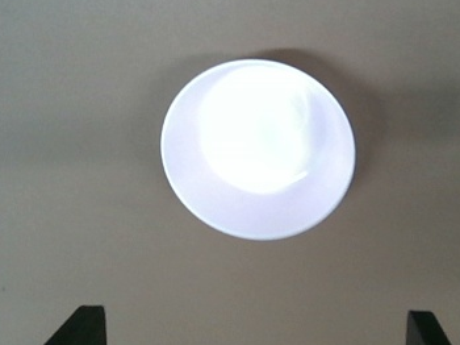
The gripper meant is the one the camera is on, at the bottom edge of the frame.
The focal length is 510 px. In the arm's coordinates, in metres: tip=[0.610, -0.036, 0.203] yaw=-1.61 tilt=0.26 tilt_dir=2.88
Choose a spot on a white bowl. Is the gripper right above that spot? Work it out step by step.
White bowl: at (256, 144)
Going straight down, the gripper lands at: (290, 139)
Offset right in the picture ≈ -0.024 m
Offset up in the picture ≈ -0.003 m
Picture right, in the arm's axes = (cos(yaw), sin(yaw)) = (cos(-1.61), sin(-1.61)) = (-0.039, -0.999)
Picture up, in the arm's axes = (-sin(yaw), cos(yaw)) = (0.999, -0.039)
Move = offset right · picture right + offset up · picture up = -0.024 · (-0.039, -0.999) + (-0.003) · (0.999, -0.039) = (-0.002, 0.024) m
Goal = tip + move = (0.610, -0.036) + (-0.002, 0.024) = (0.608, -0.012) m
Length of the move = √((-0.002)² + 0.024²) = 0.024 m
Lined up (within 0.02 m)? 0.024 ≥ 0.02, so no
